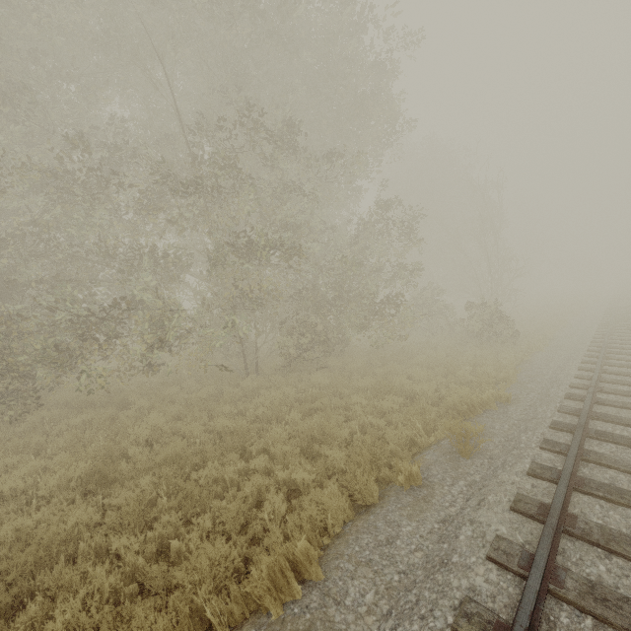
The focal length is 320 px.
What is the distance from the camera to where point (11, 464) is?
652 cm

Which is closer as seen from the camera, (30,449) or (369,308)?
(30,449)

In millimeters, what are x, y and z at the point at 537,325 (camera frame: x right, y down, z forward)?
(12883, 600, 18281)

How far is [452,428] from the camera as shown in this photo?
18.6 ft

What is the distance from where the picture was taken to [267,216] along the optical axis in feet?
35.9

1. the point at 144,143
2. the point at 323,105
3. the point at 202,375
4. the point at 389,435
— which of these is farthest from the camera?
the point at 323,105

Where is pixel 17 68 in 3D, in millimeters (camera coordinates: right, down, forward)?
(-9143, -7571, 9672)

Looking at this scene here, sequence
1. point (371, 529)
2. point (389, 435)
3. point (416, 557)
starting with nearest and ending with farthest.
point (416, 557) < point (371, 529) < point (389, 435)

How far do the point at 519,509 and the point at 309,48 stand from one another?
14.7 metres

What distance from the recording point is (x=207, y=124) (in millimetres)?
8383

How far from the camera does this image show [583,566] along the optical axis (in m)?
3.37

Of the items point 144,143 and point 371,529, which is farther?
point 144,143

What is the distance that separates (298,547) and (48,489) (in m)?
4.87

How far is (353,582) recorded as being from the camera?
347cm

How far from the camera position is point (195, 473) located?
5816mm

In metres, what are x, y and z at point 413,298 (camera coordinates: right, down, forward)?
(5.89, -1.04, 18.95)

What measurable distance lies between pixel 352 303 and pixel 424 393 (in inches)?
203

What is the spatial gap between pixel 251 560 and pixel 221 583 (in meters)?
0.51

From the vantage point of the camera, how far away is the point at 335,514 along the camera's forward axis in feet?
15.5

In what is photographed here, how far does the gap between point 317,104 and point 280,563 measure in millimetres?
15892

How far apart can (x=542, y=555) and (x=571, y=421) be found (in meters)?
4.45

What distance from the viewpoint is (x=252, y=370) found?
42.8 ft

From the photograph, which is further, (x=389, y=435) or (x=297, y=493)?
(x=389, y=435)
